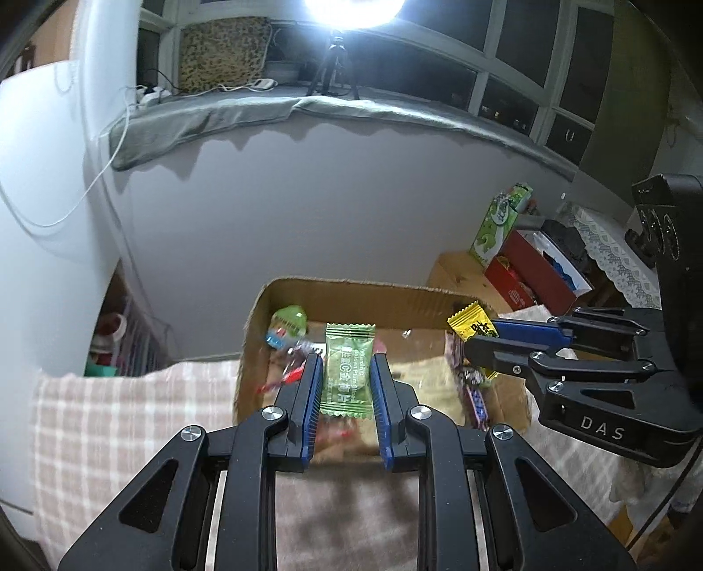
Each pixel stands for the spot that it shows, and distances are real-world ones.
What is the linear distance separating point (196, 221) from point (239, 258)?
0.15 metres

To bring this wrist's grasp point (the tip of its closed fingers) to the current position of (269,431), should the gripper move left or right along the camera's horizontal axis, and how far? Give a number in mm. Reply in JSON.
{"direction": "left", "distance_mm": 23}

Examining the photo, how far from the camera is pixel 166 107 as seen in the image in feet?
1.31

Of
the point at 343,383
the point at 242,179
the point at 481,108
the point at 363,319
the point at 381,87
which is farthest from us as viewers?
the point at 481,108

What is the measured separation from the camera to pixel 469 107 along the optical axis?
1.20 metres

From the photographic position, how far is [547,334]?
0.13 m

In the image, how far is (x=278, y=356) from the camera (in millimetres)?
264

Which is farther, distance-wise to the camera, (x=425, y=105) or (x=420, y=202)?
(x=425, y=105)

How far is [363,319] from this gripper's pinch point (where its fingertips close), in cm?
17.4

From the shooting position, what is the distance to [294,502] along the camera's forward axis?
0.575 ft

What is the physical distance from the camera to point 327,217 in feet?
2.10

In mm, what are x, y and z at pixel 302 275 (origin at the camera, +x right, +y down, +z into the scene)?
(-125, -47, 754)

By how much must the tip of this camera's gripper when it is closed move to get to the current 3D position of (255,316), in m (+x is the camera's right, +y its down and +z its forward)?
(-0.082, -0.013, 0.104)

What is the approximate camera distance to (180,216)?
50.9 centimetres

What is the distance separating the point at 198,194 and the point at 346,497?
0.59 metres

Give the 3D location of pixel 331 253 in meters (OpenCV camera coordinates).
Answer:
(-0.041, -0.105, 0.730)

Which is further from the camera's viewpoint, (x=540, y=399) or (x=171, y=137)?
(x=171, y=137)

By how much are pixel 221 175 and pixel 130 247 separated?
0.990 feet

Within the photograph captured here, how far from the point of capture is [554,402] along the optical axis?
0.07m

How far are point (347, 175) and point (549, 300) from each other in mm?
653

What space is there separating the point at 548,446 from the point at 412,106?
0.86 m

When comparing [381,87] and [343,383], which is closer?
[343,383]

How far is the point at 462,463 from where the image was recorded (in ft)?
0.18

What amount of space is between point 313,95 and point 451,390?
24.29 inches

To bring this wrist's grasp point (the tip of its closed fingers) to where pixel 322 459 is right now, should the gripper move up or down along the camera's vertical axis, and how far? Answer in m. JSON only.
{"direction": "down", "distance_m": 0.081}

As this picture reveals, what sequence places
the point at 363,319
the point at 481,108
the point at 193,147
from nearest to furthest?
the point at 363,319, the point at 193,147, the point at 481,108

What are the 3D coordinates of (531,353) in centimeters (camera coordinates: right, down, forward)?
(8.9, 2.9, 10.6)
